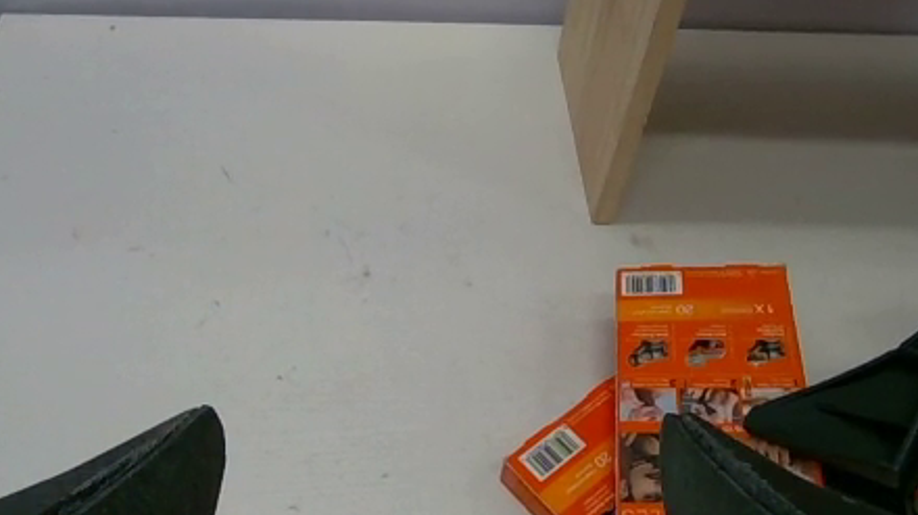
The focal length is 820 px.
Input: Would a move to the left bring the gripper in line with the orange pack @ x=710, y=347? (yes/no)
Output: no
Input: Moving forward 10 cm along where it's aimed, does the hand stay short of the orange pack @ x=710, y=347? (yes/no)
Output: yes
